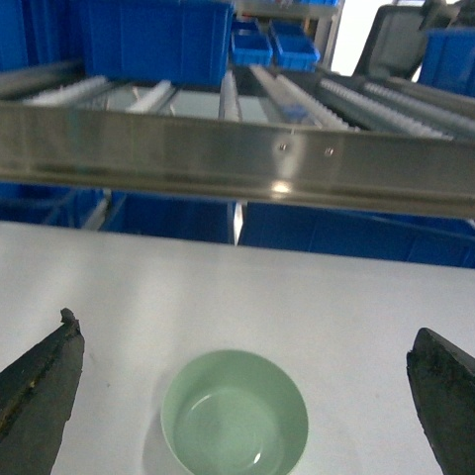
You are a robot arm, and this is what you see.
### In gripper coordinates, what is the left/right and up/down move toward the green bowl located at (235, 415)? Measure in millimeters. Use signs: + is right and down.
[8, 246]

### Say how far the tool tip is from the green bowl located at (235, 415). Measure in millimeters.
293

